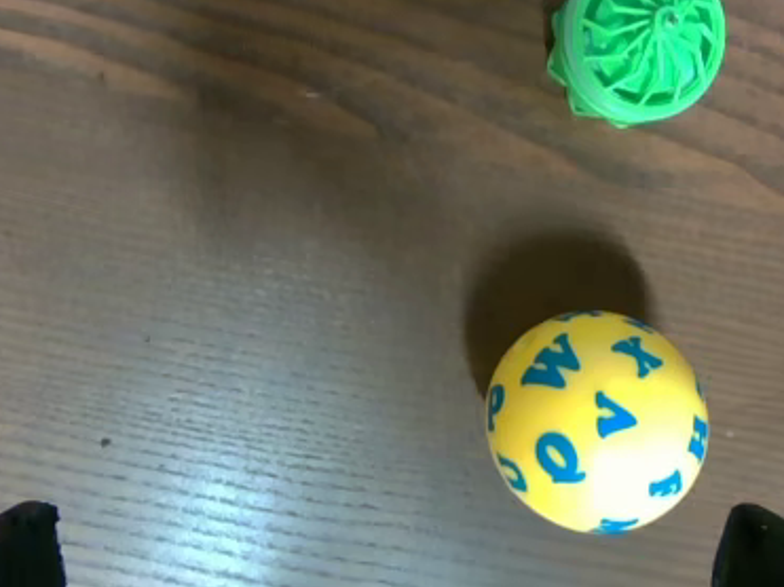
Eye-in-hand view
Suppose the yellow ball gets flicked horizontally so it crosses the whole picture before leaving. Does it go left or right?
left
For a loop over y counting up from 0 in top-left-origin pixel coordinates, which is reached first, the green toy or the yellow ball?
the green toy
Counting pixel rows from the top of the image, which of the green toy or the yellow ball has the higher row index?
the yellow ball
